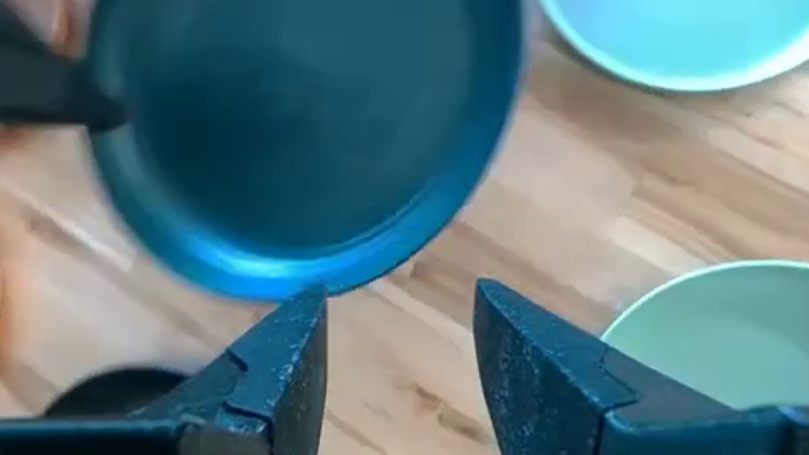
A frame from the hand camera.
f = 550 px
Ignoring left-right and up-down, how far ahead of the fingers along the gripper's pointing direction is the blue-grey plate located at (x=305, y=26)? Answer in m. 0.160 metres
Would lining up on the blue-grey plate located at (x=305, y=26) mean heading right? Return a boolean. false
